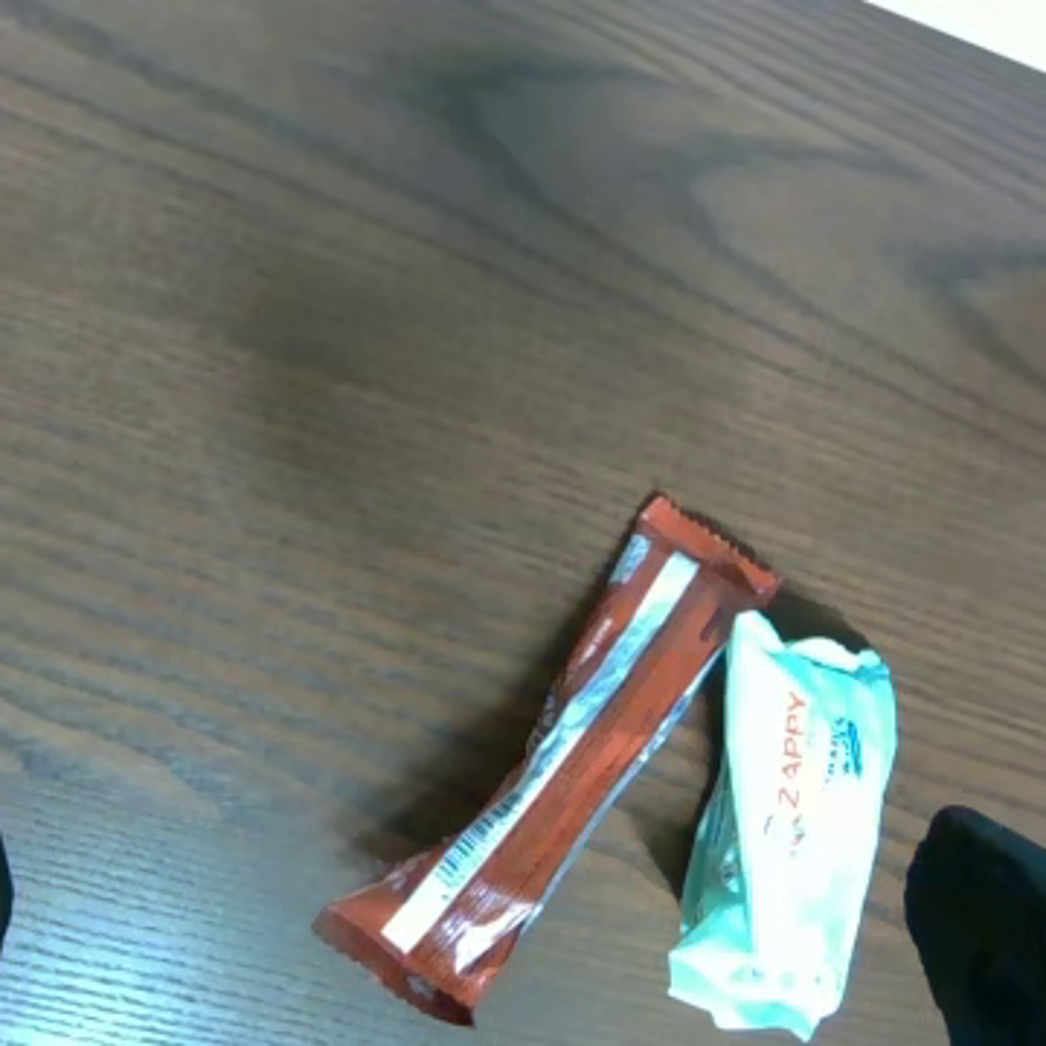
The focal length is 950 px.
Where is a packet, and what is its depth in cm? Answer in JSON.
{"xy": [777, 884], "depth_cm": 26.3}
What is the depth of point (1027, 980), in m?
0.08
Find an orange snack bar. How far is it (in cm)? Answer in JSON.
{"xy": [428, 928], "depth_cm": 25.3}
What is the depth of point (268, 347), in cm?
30.5
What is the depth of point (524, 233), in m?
0.33
